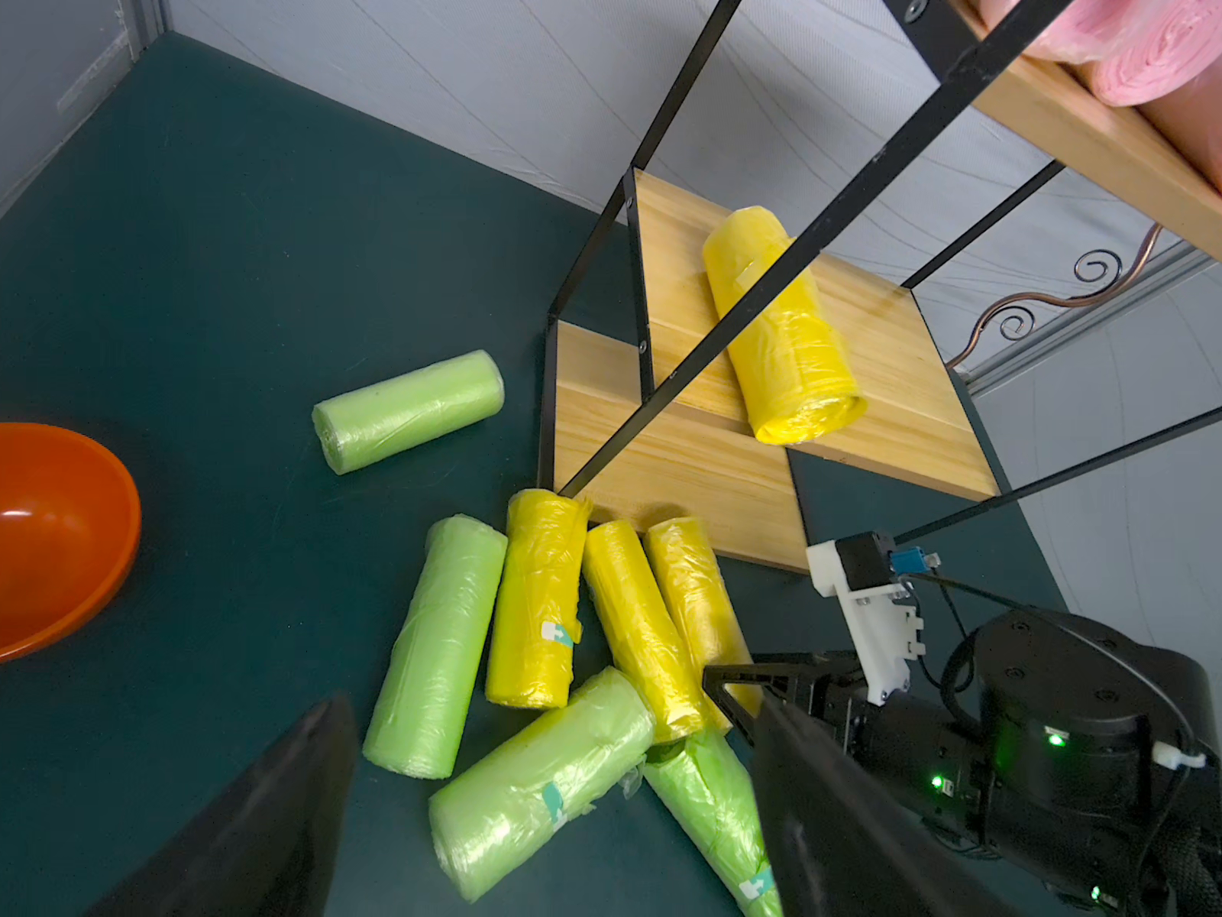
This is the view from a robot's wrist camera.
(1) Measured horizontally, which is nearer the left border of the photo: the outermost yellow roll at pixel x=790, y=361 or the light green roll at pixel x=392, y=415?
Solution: the light green roll
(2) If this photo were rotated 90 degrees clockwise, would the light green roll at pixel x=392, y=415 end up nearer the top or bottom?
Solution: top
